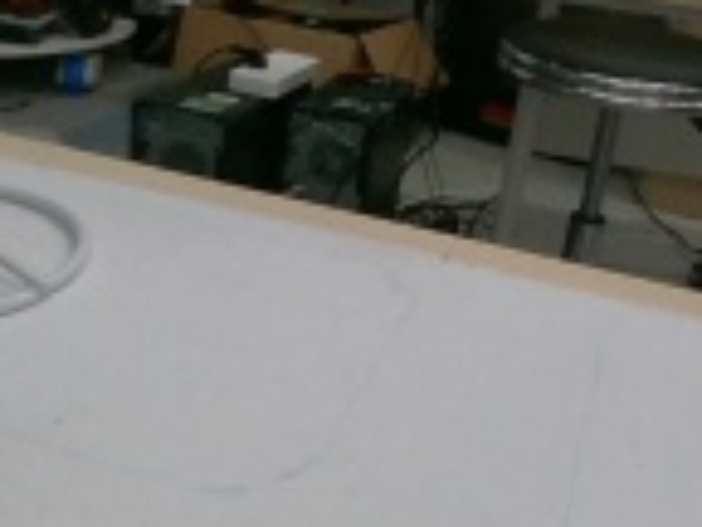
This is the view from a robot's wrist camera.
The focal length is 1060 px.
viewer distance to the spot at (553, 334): 41 centimeters
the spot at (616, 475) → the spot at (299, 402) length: 10 centimeters
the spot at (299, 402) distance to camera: 34 centimeters
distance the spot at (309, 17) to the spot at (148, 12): 63 centimeters
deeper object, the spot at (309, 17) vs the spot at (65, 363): the spot at (309, 17)
